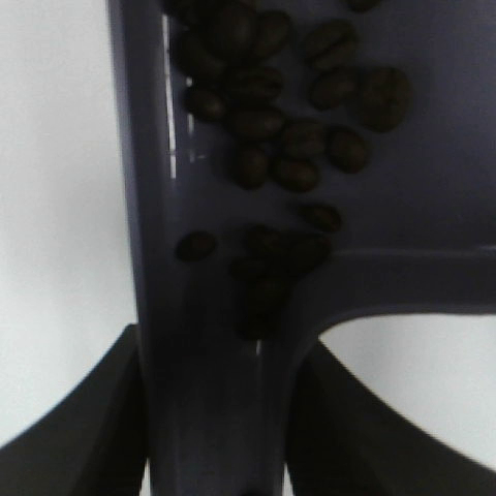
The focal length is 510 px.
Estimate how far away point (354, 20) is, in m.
0.11
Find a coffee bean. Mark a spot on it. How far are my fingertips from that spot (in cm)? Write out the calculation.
Where the fingertips would meet: pixel (213, 359), depth ≈ 12.1 cm
Coffee bean: pixel (331, 45), depth ≈ 11.1 cm
Ahead = object depth - fingertip depth = 11.1 - 12.1 = -1.0 cm
Right of the fingertips ≈ 2.5 cm
Down from the fingertips ≈ -7.0 cm
Straight-line distance = √(ahead² + right² + down²) = √((-1.0)² + 2.5² + (-7.0)²) = 7.5 cm
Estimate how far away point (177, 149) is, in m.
0.12
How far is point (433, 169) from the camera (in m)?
0.12
